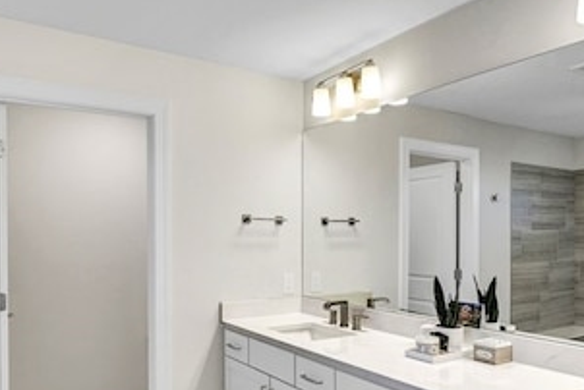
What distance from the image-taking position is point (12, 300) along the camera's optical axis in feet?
11.6

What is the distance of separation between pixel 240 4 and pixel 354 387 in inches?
65.4

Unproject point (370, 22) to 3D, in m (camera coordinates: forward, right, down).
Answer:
(2.48, 0.37, -0.79)

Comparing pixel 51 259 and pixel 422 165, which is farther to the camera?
pixel 51 259

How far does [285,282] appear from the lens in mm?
3218

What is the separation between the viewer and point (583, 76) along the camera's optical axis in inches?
73.1

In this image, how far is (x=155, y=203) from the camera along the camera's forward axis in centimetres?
284

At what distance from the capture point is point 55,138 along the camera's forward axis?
3755 millimetres

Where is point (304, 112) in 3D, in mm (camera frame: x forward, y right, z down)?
(3351, 86, -506)

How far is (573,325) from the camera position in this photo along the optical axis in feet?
6.12

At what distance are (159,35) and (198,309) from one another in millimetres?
1455

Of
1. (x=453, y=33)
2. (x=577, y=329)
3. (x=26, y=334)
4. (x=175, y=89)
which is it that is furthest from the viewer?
(x=26, y=334)

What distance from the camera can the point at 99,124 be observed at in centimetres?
390

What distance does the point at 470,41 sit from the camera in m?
2.22

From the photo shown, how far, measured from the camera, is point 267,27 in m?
2.57

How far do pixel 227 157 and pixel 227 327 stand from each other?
0.97m

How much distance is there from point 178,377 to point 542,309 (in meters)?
1.90

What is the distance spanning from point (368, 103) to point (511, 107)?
817mm

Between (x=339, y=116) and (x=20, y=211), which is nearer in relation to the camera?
(x=339, y=116)

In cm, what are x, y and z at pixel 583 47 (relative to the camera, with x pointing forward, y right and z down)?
(180, 100, -50)

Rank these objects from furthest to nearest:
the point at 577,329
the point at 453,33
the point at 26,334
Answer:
the point at 26,334
the point at 453,33
the point at 577,329

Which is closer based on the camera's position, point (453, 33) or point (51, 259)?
point (453, 33)

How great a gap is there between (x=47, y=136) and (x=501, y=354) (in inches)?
127
